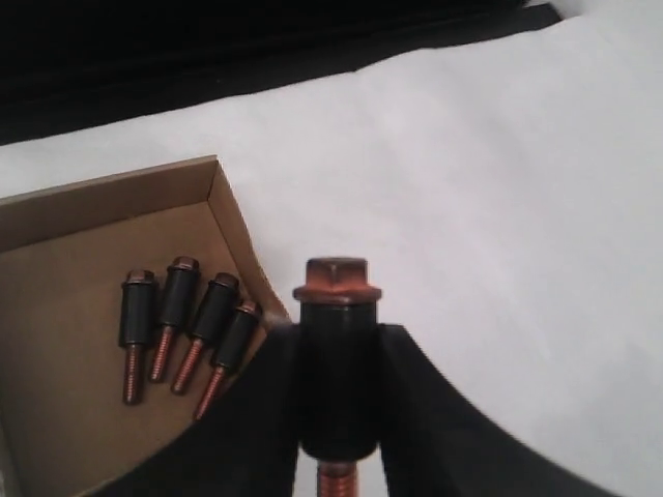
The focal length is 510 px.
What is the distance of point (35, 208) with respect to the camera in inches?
10.68

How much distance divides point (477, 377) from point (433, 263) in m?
0.088

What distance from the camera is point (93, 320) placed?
11.48 inches

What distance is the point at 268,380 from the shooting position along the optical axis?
0.089 m

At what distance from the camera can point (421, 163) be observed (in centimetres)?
44.1

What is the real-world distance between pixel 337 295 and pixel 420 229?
1.023 feet

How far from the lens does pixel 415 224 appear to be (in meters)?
0.410

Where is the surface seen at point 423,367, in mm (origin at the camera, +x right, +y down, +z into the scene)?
(17, 26, 94)

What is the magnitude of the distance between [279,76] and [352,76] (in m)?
0.069

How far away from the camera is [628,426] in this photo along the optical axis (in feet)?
1.292

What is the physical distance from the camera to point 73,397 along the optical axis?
0.892ft

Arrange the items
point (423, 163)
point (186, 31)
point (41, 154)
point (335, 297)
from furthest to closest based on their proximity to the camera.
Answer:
point (423, 163), point (186, 31), point (41, 154), point (335, 297)

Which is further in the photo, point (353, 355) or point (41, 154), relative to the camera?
point (41, 154)

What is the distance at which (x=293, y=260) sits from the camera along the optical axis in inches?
14.02

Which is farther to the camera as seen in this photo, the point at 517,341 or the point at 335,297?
the point at 517,341

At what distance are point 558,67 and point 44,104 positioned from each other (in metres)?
0.507

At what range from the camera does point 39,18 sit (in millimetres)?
308

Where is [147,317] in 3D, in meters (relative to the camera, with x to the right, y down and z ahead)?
(-0.103, 0.051, 0.287)

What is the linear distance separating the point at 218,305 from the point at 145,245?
6.3 centimetres

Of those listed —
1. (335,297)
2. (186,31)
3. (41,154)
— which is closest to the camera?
(335,297)

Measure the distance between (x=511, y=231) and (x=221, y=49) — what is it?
28.3 centimetres

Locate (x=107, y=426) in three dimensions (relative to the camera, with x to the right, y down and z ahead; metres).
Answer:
(-0.118, 0.105, 0.272)
